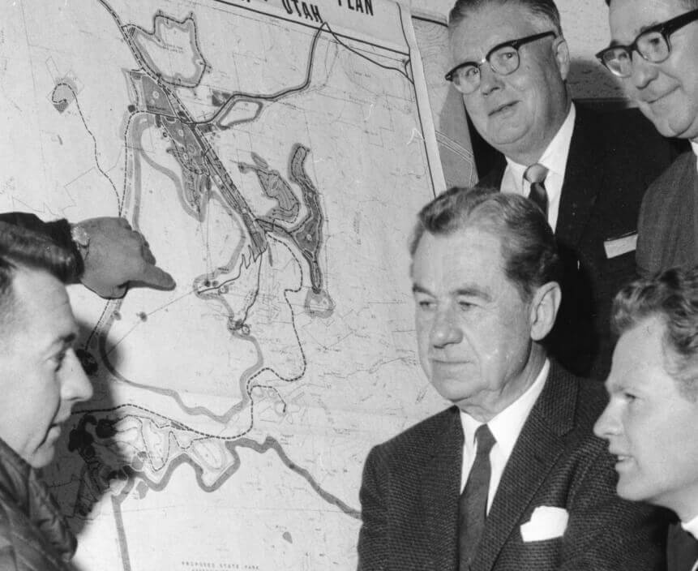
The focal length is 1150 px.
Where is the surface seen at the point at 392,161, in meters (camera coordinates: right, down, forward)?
(0.13, -0.38, 3.53)

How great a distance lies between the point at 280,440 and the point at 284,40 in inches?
47.4

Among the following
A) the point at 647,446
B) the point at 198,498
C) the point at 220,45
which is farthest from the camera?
the point at 220,45

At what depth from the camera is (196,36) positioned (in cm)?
312

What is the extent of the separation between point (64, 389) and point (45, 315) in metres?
0.15

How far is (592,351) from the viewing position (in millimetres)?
3229

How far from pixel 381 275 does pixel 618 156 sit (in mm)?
765

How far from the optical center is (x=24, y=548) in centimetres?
173

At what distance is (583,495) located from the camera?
2451 millimetres

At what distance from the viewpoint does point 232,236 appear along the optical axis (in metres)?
2.99

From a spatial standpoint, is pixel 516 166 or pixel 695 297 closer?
pixel 695 297

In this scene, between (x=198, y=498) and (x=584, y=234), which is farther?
(x=584, y=234)

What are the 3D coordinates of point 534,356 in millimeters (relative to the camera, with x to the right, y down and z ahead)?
(437, 167, 2699)

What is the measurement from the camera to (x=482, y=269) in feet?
8.78

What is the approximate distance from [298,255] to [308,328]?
0.21 meters

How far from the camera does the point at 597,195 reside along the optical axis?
10.7 ft

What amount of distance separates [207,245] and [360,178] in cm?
66

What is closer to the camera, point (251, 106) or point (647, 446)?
point (647, 446)

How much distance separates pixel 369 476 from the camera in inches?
112

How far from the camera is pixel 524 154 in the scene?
11.2ft

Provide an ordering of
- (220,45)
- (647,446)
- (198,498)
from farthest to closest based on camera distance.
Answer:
(220,45)
(198,498)
(647,446)

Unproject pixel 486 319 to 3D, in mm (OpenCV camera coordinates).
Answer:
(317, 80, 2654)

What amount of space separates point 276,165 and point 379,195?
0.40 meters
